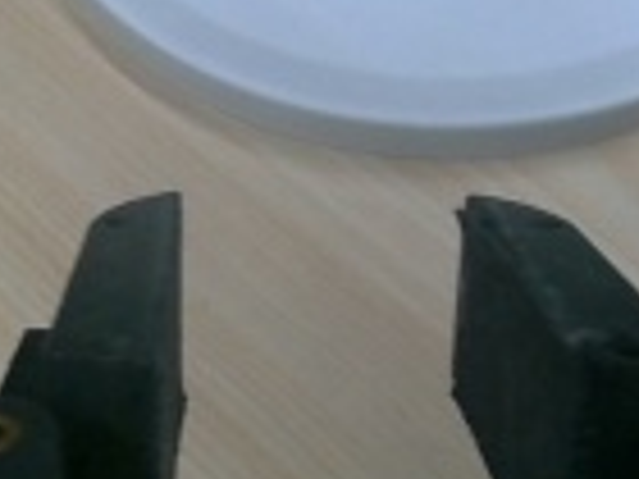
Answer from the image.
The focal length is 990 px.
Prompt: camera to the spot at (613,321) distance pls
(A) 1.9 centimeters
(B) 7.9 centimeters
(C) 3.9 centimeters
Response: B

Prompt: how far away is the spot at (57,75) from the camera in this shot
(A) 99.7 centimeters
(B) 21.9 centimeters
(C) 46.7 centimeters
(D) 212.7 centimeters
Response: B

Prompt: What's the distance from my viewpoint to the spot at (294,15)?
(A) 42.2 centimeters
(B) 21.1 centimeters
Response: B

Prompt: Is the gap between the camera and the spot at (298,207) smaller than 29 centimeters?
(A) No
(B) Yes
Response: B

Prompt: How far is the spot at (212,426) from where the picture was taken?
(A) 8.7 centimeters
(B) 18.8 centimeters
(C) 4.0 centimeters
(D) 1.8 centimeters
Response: B

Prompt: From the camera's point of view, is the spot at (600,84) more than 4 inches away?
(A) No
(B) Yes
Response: B

